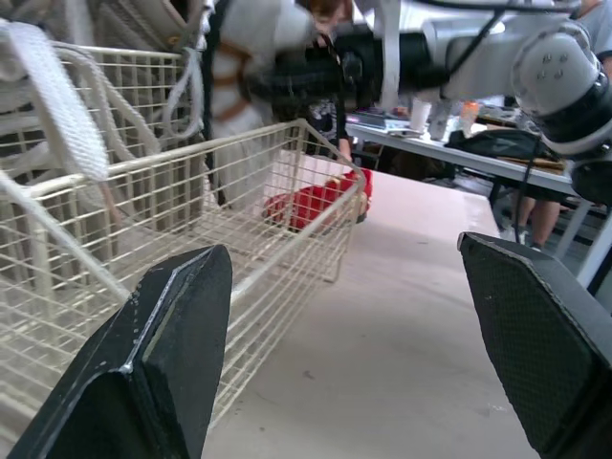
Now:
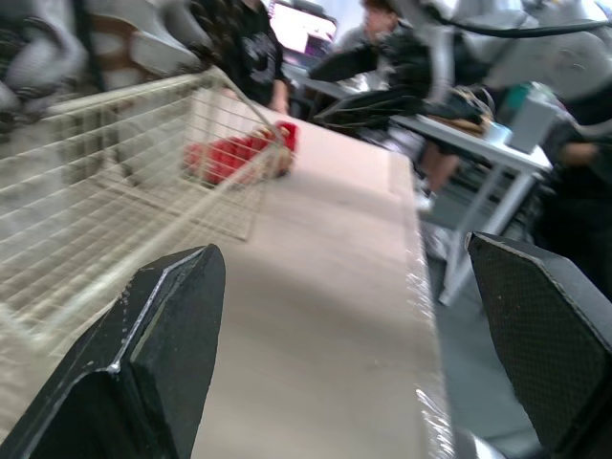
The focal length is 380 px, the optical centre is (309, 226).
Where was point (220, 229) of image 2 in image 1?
[308, 273]
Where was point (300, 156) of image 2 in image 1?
[376, 201]
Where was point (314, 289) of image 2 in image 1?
[407, 326]
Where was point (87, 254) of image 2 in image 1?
hidden
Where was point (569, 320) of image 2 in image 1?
on the gripper
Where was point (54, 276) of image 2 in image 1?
hidden
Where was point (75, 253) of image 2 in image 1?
hidden
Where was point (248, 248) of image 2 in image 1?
[335, 289]
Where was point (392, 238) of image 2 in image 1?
hidden
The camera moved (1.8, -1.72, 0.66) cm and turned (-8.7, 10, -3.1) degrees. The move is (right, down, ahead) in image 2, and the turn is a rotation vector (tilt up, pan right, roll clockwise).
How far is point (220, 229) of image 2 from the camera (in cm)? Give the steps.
Match in image 1: (308, 273)
Lens distortion: small
Without the rotation = (308, 273) rotated by (8.7, -10, 3.1) degrees = (240, 213)
Shift in x = 240 - 220 = 20 px
Pixels from centre = 240 - 309 = -69 px
Depth = (focal length * move right - pixels from centre * move ahead) / shift = (380 * 1.8 - (-69) * 0.66) / 20 = (684 - (-45.54)) / 20 = 729.54 / 20 = 36.5 cm
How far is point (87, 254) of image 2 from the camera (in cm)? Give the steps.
Match in image 1: hidden, so can't triangulate
Estimated depth ≈ 28.4 cm
